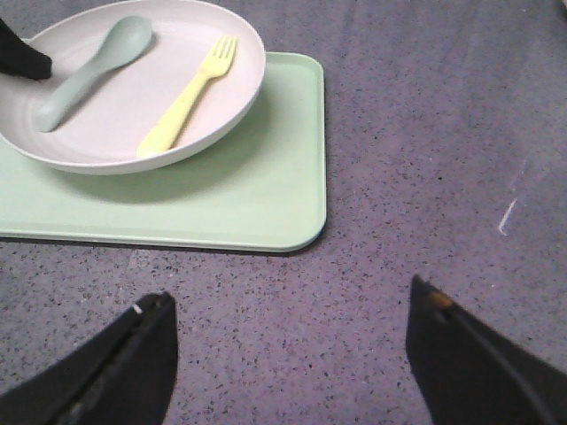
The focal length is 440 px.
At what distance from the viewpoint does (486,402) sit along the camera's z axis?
7.5 cm

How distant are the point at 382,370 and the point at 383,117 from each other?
0.813 ft

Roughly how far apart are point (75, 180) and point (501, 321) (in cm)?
32.6

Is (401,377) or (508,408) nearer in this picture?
(508,408)

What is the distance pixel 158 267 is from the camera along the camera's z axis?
301 mm

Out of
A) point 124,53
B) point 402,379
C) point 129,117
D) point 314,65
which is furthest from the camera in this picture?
point 314,65

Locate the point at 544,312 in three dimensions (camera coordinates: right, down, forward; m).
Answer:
(0.170, 0.072, 0.284)

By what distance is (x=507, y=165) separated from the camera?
379 mm

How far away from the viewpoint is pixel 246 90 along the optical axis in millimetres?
372

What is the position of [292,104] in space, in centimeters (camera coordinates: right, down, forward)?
(1.2, -9.6, 42.9)

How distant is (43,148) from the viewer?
1.136ft

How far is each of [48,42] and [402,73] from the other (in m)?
0.350

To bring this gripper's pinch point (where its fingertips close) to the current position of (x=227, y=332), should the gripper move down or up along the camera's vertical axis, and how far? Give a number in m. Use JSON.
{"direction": "down", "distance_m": 0.049}

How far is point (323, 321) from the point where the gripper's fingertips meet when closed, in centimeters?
16.7

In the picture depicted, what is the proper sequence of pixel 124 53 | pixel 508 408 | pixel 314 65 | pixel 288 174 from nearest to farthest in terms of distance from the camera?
1. pixel 508 408
2. pixel 288 174
3. pixel 124 53
4. pixel 314 65

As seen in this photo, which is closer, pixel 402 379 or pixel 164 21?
pixel 402 379

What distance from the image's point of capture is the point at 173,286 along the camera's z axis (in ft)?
0.955

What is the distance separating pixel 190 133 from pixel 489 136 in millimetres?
271

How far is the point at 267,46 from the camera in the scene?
511 mm

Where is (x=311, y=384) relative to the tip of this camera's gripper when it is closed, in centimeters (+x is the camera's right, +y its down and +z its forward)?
(1.5, 7.2, 13.4)

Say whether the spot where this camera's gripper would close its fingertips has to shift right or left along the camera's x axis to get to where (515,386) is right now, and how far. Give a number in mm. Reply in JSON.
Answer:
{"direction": "right", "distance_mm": 34}

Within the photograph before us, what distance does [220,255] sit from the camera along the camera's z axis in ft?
1.013

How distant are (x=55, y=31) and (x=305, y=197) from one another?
10.75 inches

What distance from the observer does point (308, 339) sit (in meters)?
0.268

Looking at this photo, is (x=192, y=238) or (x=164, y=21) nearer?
(x=192, y=238)

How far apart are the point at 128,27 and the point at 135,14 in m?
0.016

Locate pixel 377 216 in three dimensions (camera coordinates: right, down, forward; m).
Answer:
(0.075, 0.011, 0.336)
